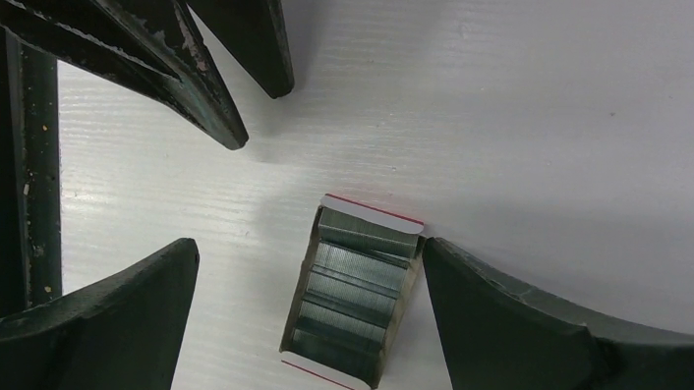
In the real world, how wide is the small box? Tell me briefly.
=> Probably around 0.043 m.
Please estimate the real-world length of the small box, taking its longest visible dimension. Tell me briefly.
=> Somewhere around 0.073 m.
